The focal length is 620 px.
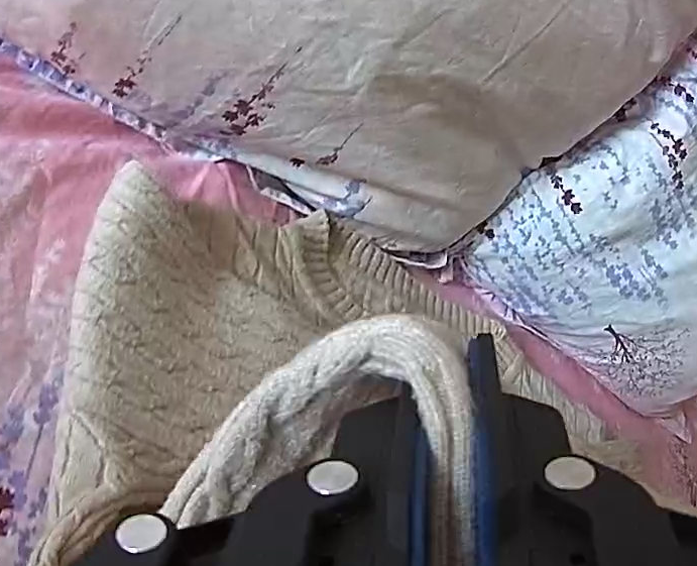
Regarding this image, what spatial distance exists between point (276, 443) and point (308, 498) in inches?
1.87

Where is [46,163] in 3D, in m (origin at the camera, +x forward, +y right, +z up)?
(0.282, -0.154, 0.054)

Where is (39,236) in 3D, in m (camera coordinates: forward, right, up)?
(0.263, -0.144, 0.017)

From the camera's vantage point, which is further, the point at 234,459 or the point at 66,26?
the point at 66,26

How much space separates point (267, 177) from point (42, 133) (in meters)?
0.147

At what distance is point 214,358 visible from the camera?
0.921ft

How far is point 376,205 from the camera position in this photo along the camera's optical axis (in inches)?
15.10

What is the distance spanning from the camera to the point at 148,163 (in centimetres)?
33.0

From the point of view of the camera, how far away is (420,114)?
329mm

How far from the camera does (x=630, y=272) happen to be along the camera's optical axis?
0.460m

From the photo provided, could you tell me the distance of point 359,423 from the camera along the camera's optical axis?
100 millimetres

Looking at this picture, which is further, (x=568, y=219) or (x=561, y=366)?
(x=561, y=366)

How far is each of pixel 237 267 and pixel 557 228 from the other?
238mm

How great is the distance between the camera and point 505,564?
0.070 metres

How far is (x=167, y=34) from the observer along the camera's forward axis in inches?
10.39

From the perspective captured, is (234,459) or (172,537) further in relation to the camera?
(234,459)

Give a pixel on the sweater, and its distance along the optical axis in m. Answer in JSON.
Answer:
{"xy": [172, 313], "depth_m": 0.275}

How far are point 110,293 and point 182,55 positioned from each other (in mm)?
115
